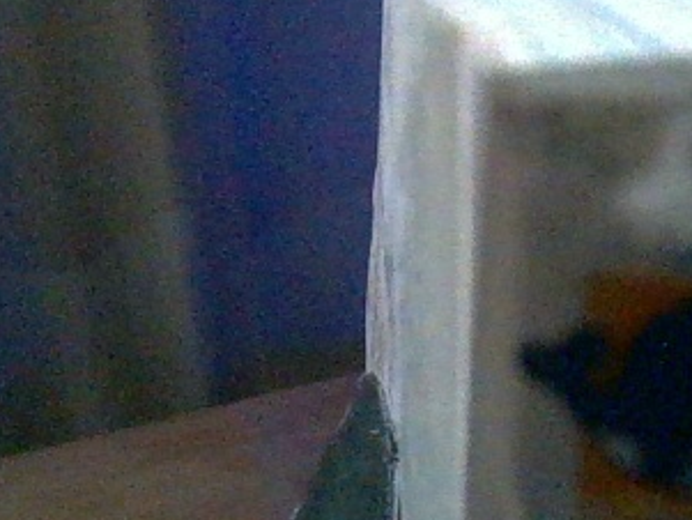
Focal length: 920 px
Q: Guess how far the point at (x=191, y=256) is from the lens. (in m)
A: It's roughly 0.607 m from the lens.
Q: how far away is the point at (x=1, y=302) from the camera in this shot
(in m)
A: About 0.578 m from the camera.
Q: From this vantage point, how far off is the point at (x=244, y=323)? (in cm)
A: Around 63.1 cm.
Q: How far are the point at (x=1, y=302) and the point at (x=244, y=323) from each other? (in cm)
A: Approximately 15.8 cm.
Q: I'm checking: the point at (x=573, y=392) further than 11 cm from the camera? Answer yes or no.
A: no
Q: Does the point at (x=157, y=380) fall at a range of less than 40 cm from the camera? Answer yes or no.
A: no
